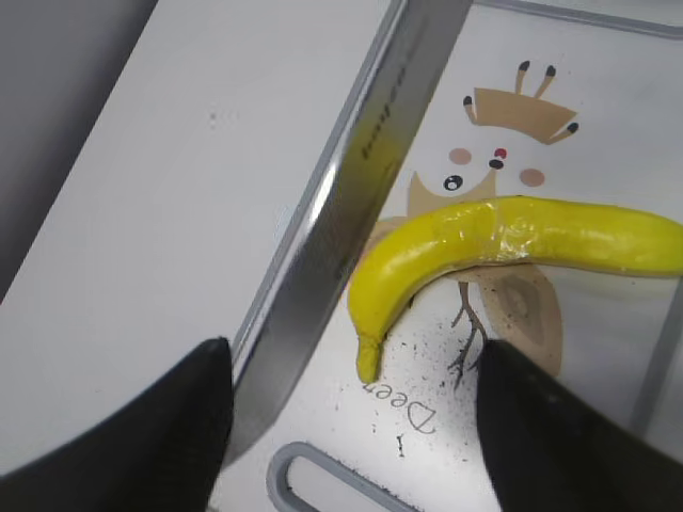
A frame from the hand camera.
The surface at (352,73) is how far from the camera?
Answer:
14.2 inches
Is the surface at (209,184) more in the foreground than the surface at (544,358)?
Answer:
no
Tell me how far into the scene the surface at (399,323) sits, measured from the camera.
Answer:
11.9 inches
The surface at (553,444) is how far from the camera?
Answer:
3.2 inches
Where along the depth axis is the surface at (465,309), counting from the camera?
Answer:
11.5 inches
